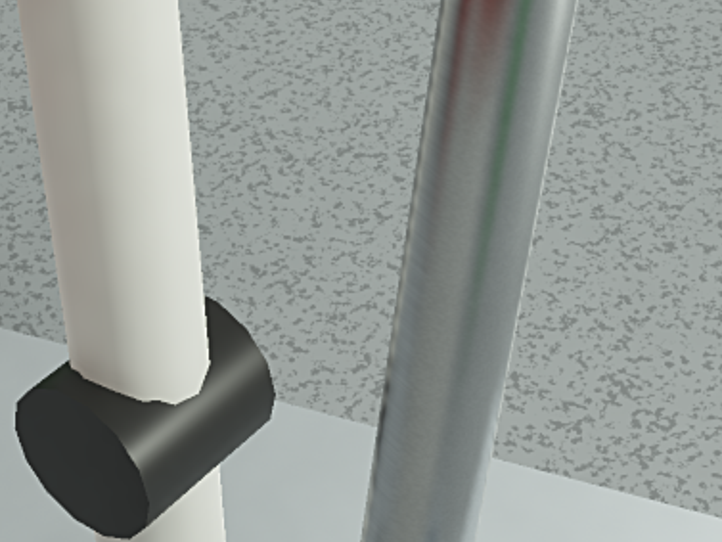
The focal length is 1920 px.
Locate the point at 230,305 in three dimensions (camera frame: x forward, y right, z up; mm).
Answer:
(2486, -169, -45)

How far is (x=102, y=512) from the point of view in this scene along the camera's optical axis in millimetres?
853

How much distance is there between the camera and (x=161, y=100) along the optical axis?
74.6cm

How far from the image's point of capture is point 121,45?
28.37 inches

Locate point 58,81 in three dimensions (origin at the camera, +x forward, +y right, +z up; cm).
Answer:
(73.2, -11.5, 7.2)

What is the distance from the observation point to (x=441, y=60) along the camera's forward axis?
62.7 cm

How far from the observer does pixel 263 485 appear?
1081 millimetres

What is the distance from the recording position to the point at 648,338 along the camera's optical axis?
2420 mm

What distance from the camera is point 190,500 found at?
87.2 cm

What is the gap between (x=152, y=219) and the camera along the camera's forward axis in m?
0.772

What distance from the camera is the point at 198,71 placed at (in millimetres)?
2941
